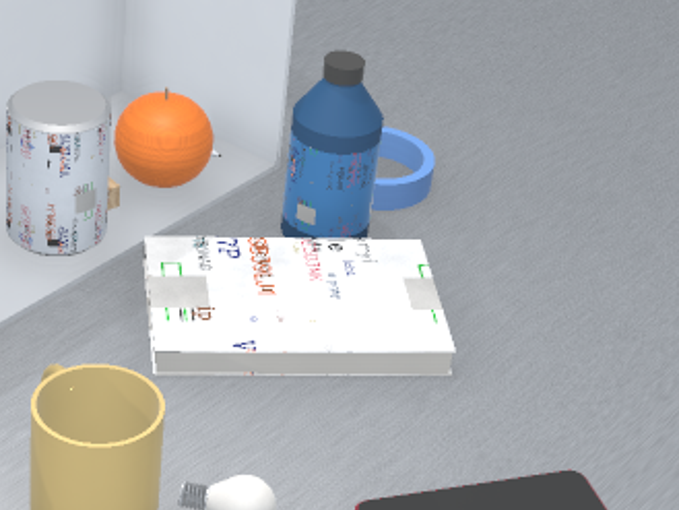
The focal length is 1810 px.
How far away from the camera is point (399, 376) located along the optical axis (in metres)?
1.254

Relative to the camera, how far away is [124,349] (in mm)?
1246

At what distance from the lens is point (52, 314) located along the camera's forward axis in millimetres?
1271

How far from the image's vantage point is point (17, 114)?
1.271 m

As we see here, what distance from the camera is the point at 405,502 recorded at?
44.57 inches

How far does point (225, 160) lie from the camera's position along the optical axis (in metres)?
1.463
